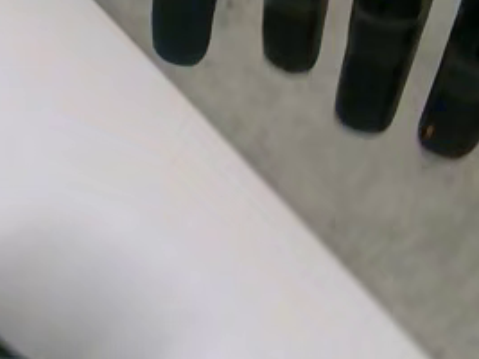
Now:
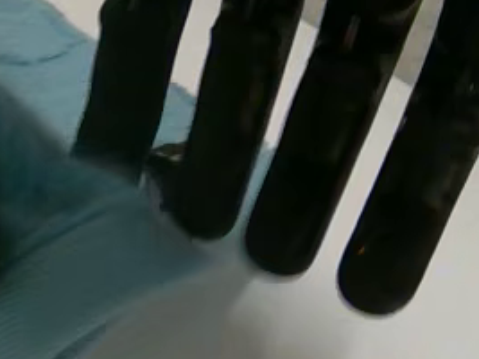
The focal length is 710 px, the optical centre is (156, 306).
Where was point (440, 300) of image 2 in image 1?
out of view
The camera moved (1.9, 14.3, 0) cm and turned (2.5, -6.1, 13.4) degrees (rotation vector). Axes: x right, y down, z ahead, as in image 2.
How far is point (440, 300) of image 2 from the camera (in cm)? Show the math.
In image 1: out of view, so can't triangulate
Estimated depth ≈ 27.7 cm
